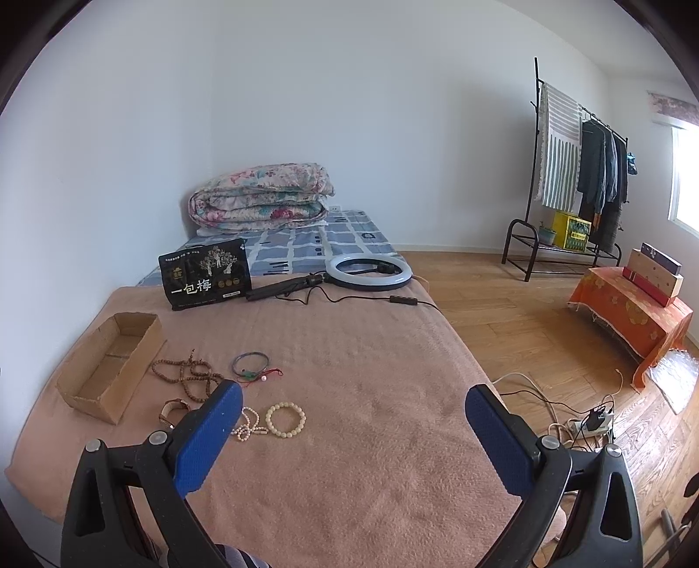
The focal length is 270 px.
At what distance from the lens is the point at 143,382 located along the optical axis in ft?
1.246

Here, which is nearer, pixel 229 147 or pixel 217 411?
pixel 217 411

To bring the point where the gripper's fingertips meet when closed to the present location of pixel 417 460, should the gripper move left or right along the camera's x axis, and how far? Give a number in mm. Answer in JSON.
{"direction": "right", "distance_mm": 85}

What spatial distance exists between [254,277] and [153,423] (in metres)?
0.524

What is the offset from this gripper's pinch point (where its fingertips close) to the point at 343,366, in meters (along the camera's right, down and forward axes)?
(-0.015, 0.072, 0.327)

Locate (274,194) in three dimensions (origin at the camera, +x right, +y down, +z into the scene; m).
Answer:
(-0.374, -0.532, 1.201)

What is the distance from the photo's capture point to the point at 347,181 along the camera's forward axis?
1650 mm

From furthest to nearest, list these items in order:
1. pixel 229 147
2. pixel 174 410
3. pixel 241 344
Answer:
pixel 229 147 > pixel 241 344 > pixel 174 410

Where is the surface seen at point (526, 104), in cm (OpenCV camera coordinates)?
(141.4, -161.3, 136.7)

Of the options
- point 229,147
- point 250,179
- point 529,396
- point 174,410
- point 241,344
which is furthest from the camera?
point 229,147

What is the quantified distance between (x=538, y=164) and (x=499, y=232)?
0.708 meters

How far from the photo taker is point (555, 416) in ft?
2.173

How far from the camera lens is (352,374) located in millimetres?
441

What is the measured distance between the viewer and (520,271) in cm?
171.5

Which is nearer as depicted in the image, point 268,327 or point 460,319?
point 268,327

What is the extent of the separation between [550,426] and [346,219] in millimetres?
1403

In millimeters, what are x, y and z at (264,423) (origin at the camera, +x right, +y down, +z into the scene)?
(-126, 173, 349)

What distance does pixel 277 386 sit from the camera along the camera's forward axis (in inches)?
16.13

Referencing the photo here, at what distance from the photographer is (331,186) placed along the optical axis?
1.245 metres

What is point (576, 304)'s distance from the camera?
46.08 inches

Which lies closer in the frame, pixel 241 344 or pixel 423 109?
pixel 241 344

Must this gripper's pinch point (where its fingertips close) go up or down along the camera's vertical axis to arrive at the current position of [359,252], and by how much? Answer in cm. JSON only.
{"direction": "up", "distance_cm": 23.2}

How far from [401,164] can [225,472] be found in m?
1.853

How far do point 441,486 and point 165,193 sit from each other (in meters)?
1.387

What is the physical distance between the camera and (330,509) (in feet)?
0.799

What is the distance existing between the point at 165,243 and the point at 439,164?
5.765 ft

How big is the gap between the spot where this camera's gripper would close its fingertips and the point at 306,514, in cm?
23.7
